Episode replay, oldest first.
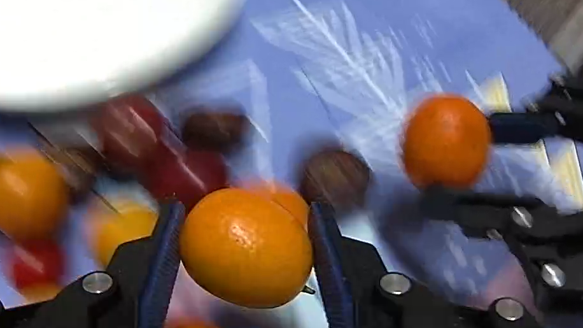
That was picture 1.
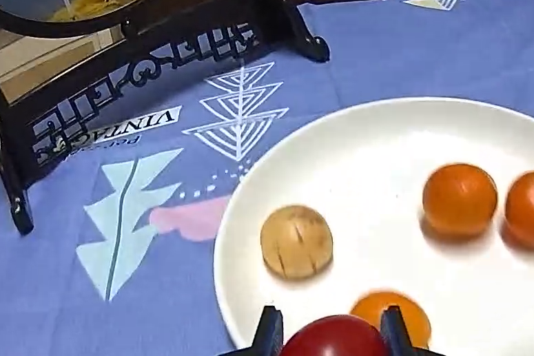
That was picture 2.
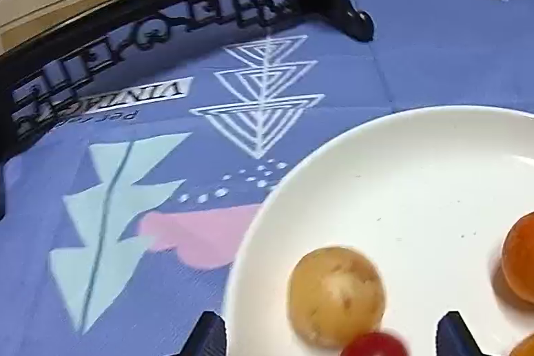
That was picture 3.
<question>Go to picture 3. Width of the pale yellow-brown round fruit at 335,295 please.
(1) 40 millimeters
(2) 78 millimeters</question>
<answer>(1) 40 millimeters</answer>
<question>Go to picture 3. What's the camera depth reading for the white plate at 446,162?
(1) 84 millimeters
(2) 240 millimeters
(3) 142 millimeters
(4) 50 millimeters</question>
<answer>(2) 240 millimeters</answer>
